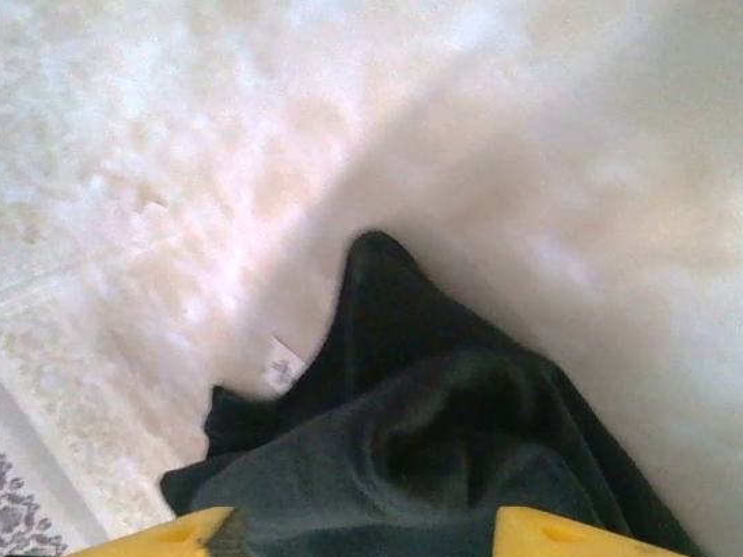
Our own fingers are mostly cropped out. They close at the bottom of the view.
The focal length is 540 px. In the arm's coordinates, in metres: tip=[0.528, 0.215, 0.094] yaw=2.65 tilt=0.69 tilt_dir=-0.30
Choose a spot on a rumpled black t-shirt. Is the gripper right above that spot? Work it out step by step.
Rumpled black t-shirt: pixel (447, 421)
Going straight down, the gripper lands at: (550, 340)
Error right in the image ≈ -0.018 m
Error up in the image ≈ -0.024 m
Image right, in the arm's axes = (cos(yaw), sin(yaw)) = (cos(2.65), sin(2.65)) = (-0.882, 0.472)
Image up, in the arm's axes = (-sin(yaw), cos(yaw)) = (-0.472, -0.882)
Move = error right × image right + error up × image up = -0.018 × (-0.882, 0.472) + (-0.024) × (-0.472, -0.882) = (0.027, 0.013) m
Goal = tip + move = (0.528, 0.215) + (0.027, 0.013) = (0.555, 0.228) m
Length of the move = √(0.027² + 0.013²) = 0.030 m
Lined up (within 0.02 m)? 0.030 ≥ 0.02, so no
